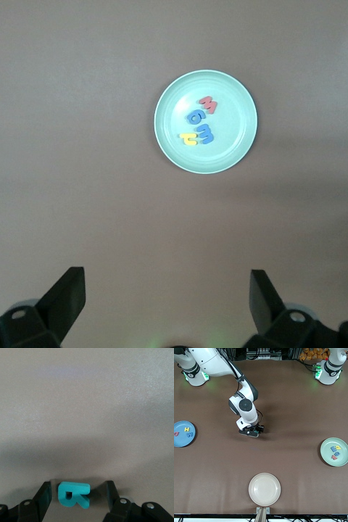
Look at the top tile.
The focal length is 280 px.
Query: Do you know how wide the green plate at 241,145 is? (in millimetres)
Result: approximately 201 mm
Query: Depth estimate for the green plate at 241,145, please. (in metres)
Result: approximately 0.560 m
